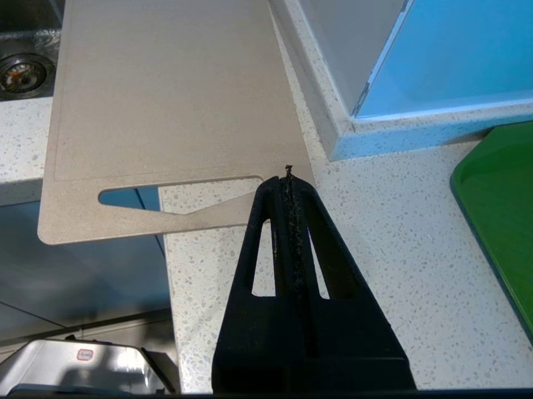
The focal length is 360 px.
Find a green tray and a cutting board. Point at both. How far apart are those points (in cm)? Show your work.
Green tray: pixel (529, 176), depth ≈ 34.9 cm
Cutting board: pixel (174, 110), depth ≈ 34.6 cm
Difference in the image plane ≈ 35.5 cm
Depth difference = 34.9 − 34.6 = 0.3 cm
Straight-line distance = √(difference in the image plane² + depth difference²) = √(35.5² + 0.3²) = 35.5 cm
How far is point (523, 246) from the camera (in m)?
0.309
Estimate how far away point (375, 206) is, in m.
0.318
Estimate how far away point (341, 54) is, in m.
0.304
